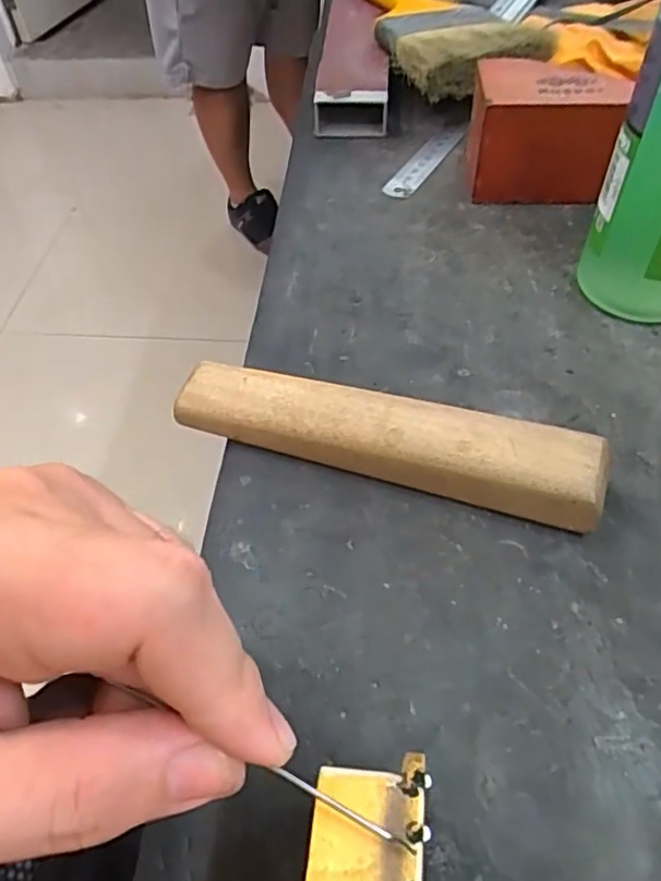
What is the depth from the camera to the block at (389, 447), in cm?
26.9
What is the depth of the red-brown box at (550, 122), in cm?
39.1
